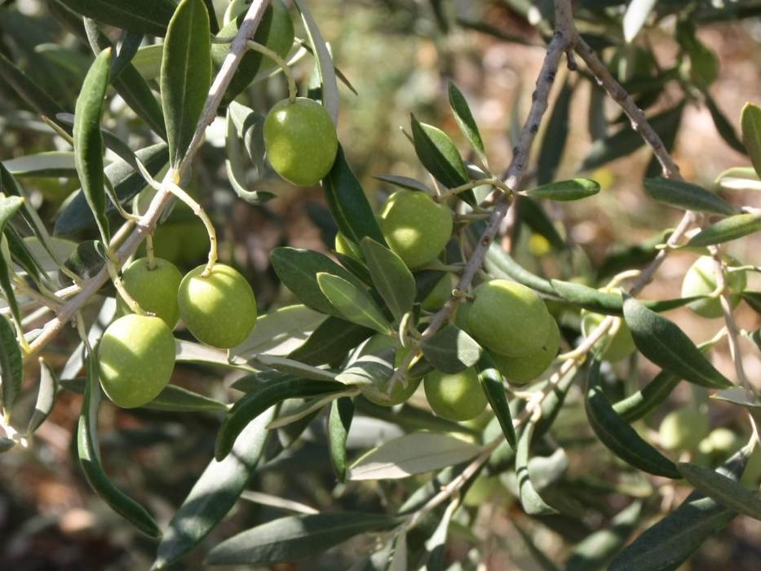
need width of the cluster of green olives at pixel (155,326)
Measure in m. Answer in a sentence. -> Measured across, the cluster of green olives at pixel (155,326) comes to 0.039 m.
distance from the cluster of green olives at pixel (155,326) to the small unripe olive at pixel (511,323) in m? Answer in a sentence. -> In the real scene, the cluster of green olives at pixel (155,326) and the small unripe olive at pixel (511,323) are separated by 0.086 m, point to point.
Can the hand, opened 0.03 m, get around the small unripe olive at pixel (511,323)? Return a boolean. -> True
